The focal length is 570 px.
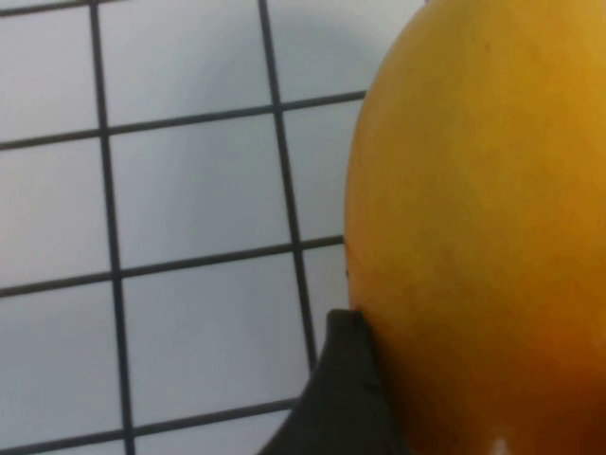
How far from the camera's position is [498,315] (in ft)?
0.258

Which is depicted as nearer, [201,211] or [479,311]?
[479,311]

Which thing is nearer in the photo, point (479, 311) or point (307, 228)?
point (479, 311)

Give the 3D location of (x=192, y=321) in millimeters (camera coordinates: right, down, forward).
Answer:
(-40, 32, 213)

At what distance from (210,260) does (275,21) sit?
101mm

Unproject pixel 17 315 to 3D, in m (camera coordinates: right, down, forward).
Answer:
(-0.104, 0.029, 0.212)

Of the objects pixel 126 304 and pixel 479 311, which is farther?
pixel 126 304

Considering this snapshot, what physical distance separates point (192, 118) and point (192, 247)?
5.2 cm

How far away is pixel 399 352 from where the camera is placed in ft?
0.304

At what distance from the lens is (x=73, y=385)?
8.18 inches

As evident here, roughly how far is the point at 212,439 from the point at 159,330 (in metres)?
0.044

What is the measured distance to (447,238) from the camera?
0.082 m

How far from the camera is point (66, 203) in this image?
21.9 cm

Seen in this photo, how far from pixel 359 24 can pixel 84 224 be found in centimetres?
13.5

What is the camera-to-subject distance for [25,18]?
0.232 meters

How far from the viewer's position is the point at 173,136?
22.5cm

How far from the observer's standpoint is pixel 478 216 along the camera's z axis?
0.261ft

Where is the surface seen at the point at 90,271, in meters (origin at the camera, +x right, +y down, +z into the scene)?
(-0.078, 0.014, 0.215)

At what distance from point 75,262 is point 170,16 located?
0.106 m

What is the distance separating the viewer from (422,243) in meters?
0.086
